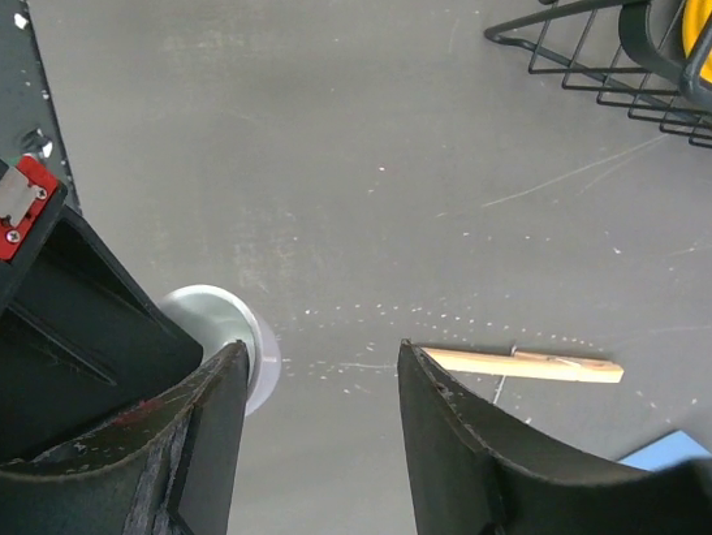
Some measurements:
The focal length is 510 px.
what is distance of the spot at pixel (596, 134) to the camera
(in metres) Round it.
Approx. 0.36 m
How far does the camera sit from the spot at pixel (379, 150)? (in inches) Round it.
Approx. 13 in
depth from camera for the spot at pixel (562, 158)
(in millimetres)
Approx. 359 mm
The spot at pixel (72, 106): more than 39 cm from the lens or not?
No
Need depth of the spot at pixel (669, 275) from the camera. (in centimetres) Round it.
Approx. 41 cm
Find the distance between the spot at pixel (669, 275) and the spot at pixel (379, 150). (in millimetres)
Approx. 261 mm
